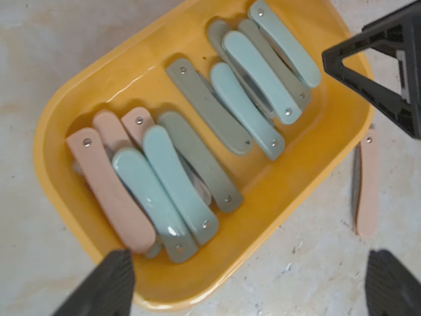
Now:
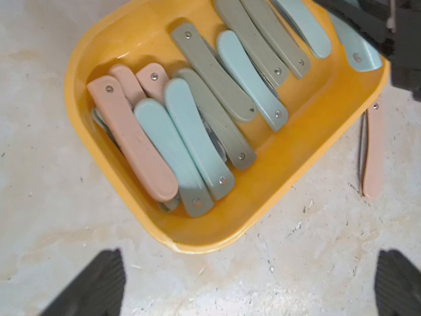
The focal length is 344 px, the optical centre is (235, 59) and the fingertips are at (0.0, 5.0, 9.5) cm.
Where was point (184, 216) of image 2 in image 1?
[167, 263]
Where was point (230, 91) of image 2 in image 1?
[226, 125]
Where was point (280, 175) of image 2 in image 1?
[267, 216]
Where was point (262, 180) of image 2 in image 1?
[248, 222]
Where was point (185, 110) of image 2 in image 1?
[163, 157]
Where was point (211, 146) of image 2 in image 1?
[193, 191]
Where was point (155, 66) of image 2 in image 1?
[140, 110]
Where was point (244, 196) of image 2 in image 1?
[230, 239]
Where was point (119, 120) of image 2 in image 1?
[94, 173]
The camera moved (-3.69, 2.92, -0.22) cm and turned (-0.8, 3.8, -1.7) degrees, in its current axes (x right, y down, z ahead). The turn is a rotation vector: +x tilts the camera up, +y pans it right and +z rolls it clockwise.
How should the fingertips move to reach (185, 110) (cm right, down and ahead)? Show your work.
In image 1: (163, 157)
Lens distortion: small
Without the rotation = (163, 157) rotated by (0.8, -3.8, 1.7) degrees = (136, 151)
Parallax in x = 136 - 185 = -49 px
Pixels from centre = 136 - 235 = -99 px
Depth = (focal length * move right - pixels from centre * move ahead) / parallax = (344 * (-3.69) - (-99) * (-0.22)) / (-49) = (-1269.36 - 21.78) / (-49) = -1291.14 / (-49) = 26.3 cm
Right of the camera ~ -3.9 cm
Down from the camera ~ 3.6 cm
From the fingertips = (right, down, depth) - fingertips = (-3.9, 3.6, 26.3) - (0.0, 5.0, 9.5) = (-3.9, -1.4, 16.8) cm
Between the fingers? no
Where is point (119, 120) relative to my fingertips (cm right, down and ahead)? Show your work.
In image 1: (94, 173)
Lens distortion: small
Without the rotation = (94, 173) rotated by (0.8, -3.8, 1.7) degrees = (64, 166)
Parallax in x = 64 - 119 = -55 px
Pixels from centre = 64 - 235 = -171 px
Depth = (focal length * move right - pixels from centre * move ahead) / parallax = (344 * (-3.69) - (-171) * (-0.22)) / (-55) = (-1269.36 - 37.62) / (-55) = -1306.98 / (-55) = 23.8 cm
Right of the camera ~ -8.1 cm
Down from the camera ~ 4.0 cm
From the fingertips = (right, down, depth) - fingertips = (-8.1, 4.0, 23.8) - (0.0, 5.0, 9.5) = (-8.1, -1.0, 14.3) cm
Between the fingers? no
